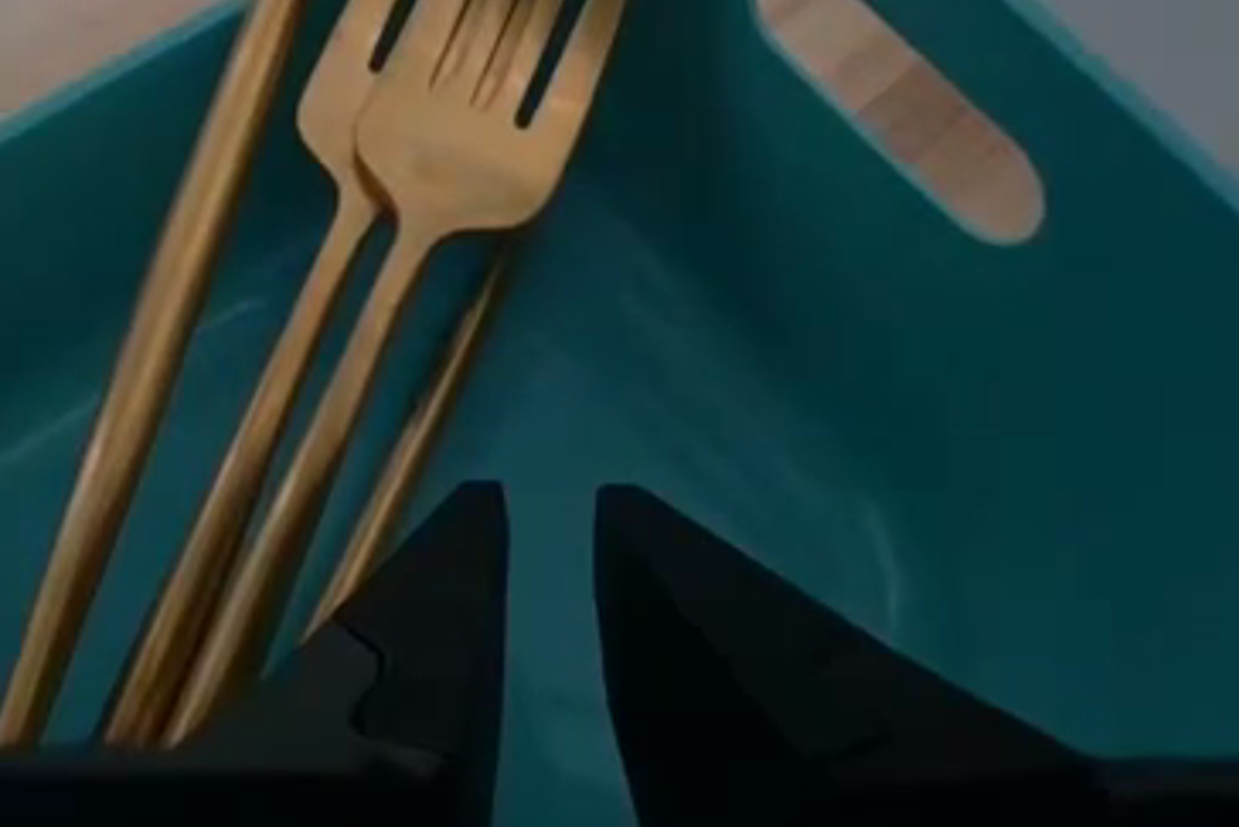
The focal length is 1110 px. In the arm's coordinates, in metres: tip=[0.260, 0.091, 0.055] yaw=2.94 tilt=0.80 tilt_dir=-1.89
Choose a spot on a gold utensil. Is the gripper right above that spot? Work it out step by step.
Gold utensil: pixel (171, 294)
Going straight down, the gripper lands at: (482, 659)
Offset right in the picture ~ -0.043 m
Offset up in the picture ~ 0.033 m
Picture right, in the arm's axes = (cos(yaw), sin(yaw)) = (cos(2.94), sin(2.94)) = (-0.980, 0.200)
Picture up, in the arm's axes = (-sin(yaw), cos(yaw)) = (-0.200, -0.980)
Move = offset right * picture right + offset up * picture up = -0.043 * (-0.980, 0.200) + 0.033 * (-0.200, -0.980) = (0.036, -0.041) m
New position = tip + move = (0.260, 0.091) + (0.036, -0.041) = (0.296, 0.050) m
Length of the move = sqrt(0.036**2 + (-0.041)**2) = 0.055 m
Lined up (within 0.02 m)? 0.055 >= 0.02, so no
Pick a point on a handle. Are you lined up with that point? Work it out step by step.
Handle: pixel (263, 580)
Going straight down, the gripper lands at: (482, 659)
Offset right in the picture ~ -0.031 m
Offset up in the picture ~ 0.001 m
Picture right, in the arm's axes = (cos(yaw), sin(yaw)) = (cos(2.94), sin(2.94)) = (-0.980, 0.200)
Picture up, in the arm's axes = (-sin(yaw), cos(yaw)) = (-0.200, -0.980)
Move = offset right * picture right + offset up * picture up = -0.031 * (-0.980, 0.200) + 0.001 * (-0.200, -0.980) = (0.030, -0.007) m
New position = tip + move = (0.260, 0.091) + (0.030, -0.007) = (0.290, 0.084) m
Length of the move = sqrt(0.030**2 + (-0.007)**2) = 0.031 m
Lined up (within 0.02 m)? 0.031 >= 0.02, so no
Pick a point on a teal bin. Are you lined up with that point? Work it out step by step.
Teal bin: pixel (1050, 440)
Going straight down, the gripper lands at: (482, 659)
Offset right in the picture ~ 0.064 m
Offset up in the picture ~ 0.018 m
Picture right, in the arm's axes = (cos(yaw), sin(yaw)) = (cos(2.94), sin(2.94)) = (-0.980, 0.200)
Picture up, in the arm's axes = (-sin(yaw), cos(yaw)) = (-0.200, -0.980)
Move = offset right * picture right + offset up * picture up = 0.064 * (-0.980, 0.200) + 0.018 * (-0.200, -0.980) = (-0.066, -0.005) m
New position = tip + move = (0.260, 0.091) + (-0.066, -0.005) = (0.194, 0.086) m
Length of the move = sqrt((-0.066)**2 + (-0.005)**2) = 0.066 m
Lined up (within 0.02 m)? 0.066 >= 0.02, so no
